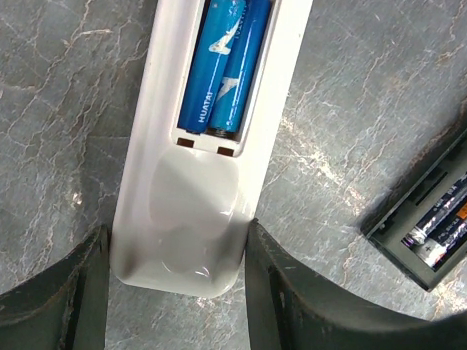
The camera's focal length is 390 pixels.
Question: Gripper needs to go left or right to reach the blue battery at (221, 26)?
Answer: Right.

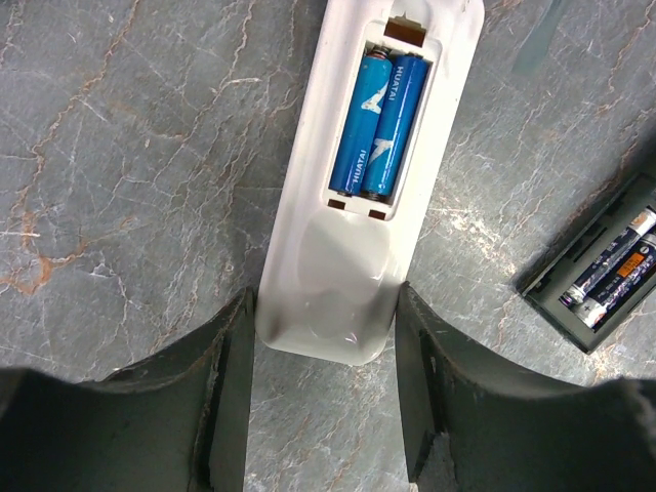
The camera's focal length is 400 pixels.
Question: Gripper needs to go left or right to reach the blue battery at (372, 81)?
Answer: Right.

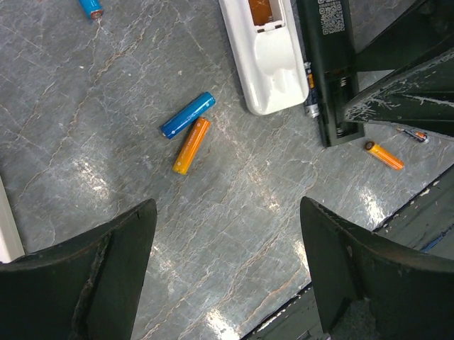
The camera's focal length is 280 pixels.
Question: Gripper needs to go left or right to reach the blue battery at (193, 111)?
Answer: Left.

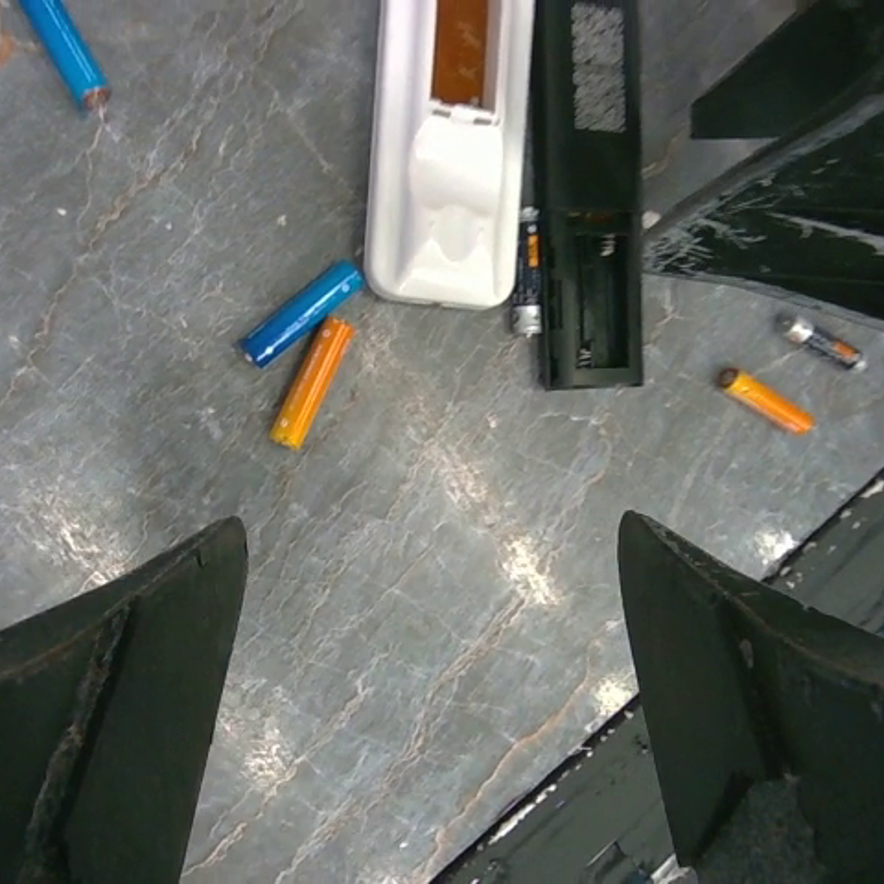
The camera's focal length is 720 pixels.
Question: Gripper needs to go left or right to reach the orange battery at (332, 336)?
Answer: Left.

